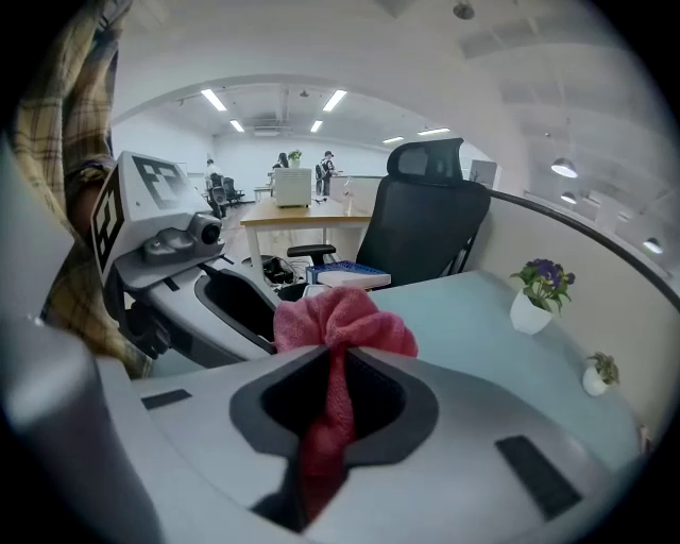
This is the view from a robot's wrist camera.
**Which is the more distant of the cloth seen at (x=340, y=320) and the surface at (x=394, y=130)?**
surface at (x=394, y=130)

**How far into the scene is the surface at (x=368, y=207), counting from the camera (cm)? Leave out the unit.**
105.4

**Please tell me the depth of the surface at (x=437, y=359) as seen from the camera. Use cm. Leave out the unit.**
18.5

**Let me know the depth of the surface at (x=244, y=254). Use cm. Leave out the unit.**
232.0

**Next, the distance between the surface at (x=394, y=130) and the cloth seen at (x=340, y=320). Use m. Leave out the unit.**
6.064

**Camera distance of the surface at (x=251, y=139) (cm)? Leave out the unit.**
382.8

